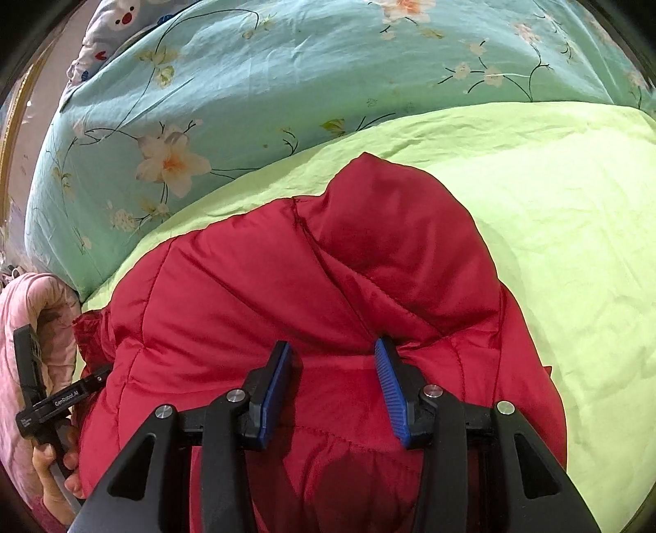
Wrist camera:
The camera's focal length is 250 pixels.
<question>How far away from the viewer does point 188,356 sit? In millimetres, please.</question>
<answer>roughly 117 millimetres</answer>
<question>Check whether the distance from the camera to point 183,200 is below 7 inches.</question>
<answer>no</answer>
